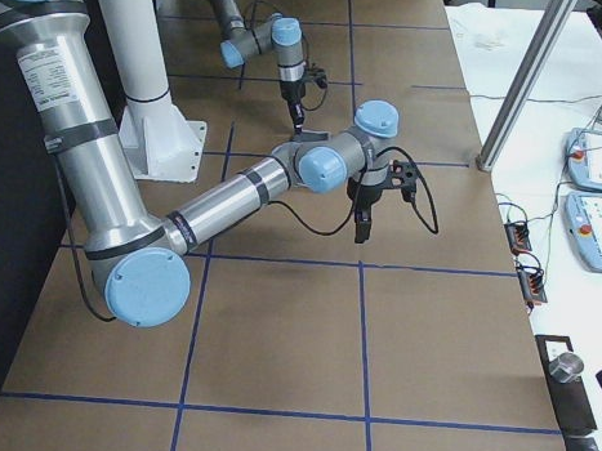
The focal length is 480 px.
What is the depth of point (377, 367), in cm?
107.3
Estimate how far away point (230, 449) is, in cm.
97.2
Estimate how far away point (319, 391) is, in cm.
104.4
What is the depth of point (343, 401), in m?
1.030
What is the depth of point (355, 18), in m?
1.956
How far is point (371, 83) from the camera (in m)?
1.699
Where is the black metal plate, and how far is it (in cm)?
(574, 411), 105.5 cm
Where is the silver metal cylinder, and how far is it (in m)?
(567, 366), 1.094 m
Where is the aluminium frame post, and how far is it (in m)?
(536, 63), 1.142 m
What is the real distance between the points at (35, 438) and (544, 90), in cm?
206.7
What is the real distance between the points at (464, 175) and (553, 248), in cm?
33.2
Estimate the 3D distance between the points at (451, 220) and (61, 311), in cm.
105.4
